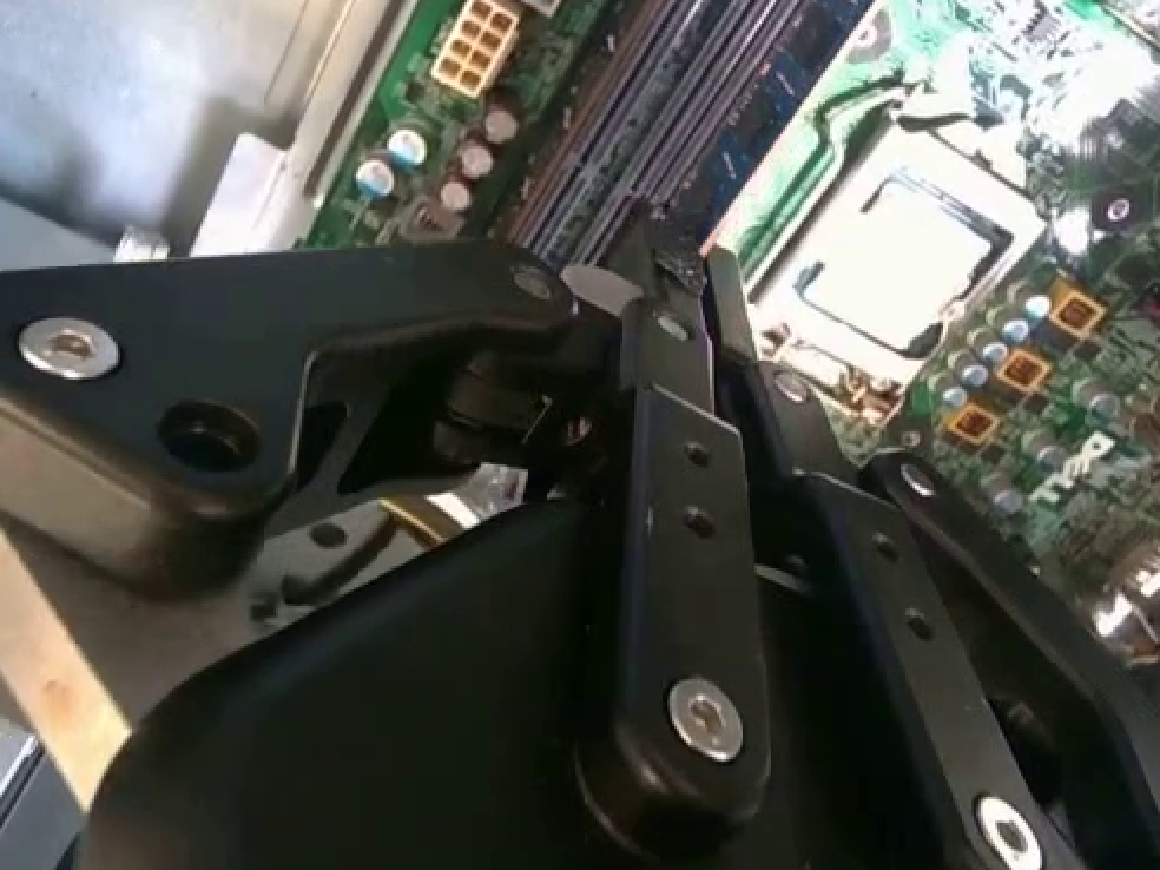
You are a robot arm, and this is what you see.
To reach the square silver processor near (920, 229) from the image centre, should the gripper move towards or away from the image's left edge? away from
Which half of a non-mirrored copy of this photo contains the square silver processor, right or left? right
